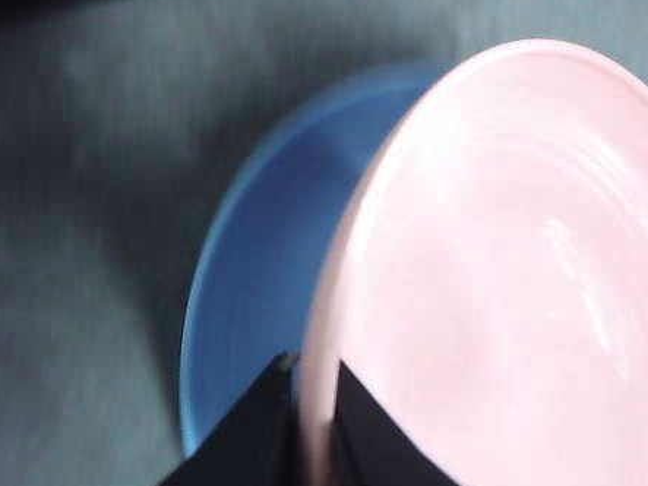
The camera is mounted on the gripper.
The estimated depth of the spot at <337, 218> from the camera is 23.3 cm.
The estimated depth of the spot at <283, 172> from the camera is 21.3 cm.
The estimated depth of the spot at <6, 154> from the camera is 20.7 cm.
